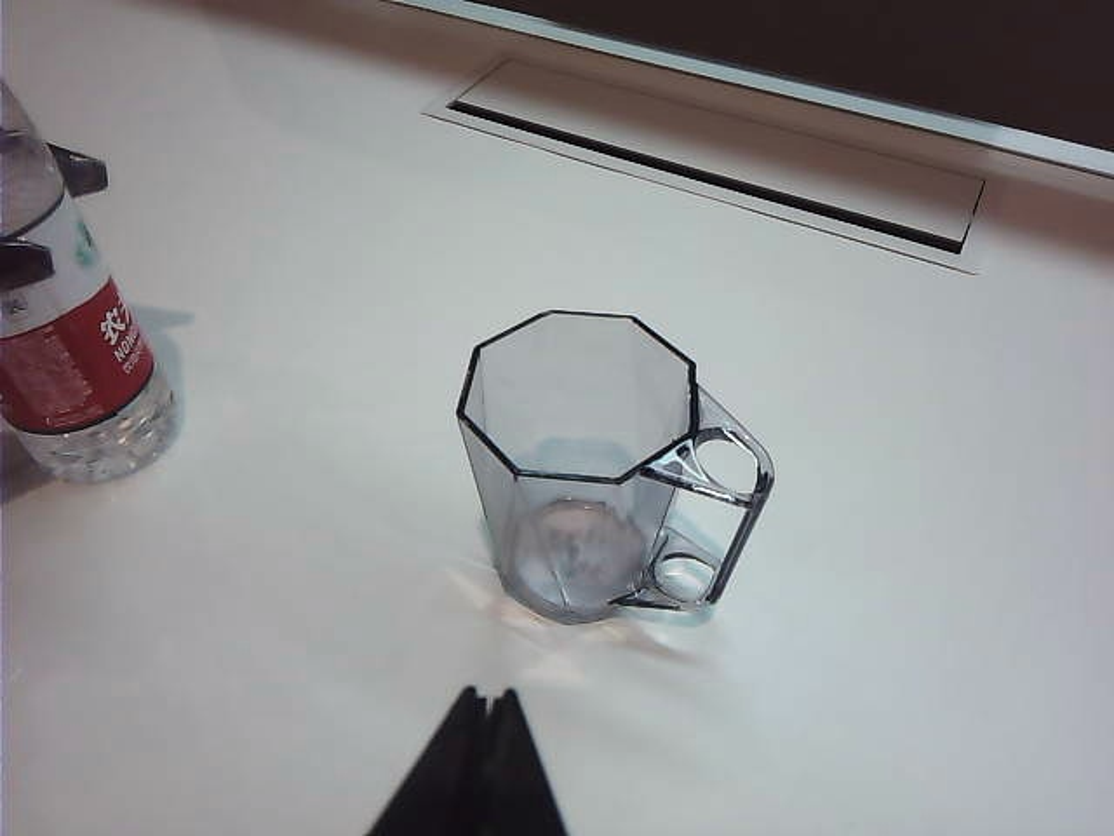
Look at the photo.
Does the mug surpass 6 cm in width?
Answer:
yes
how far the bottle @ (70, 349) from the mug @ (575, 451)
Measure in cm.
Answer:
about 19.8 cm
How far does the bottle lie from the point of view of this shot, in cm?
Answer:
about 30.4 cm
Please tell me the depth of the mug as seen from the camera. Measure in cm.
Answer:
about 32.3 cm
